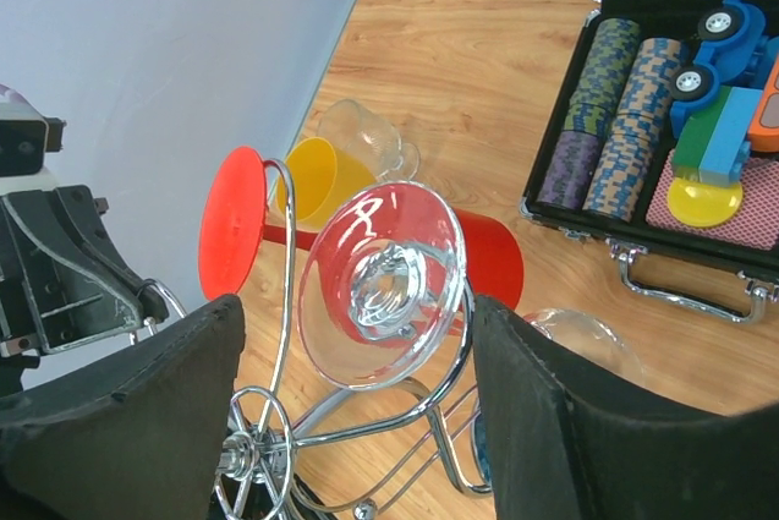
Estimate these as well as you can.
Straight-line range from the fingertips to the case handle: 13.5 inches.
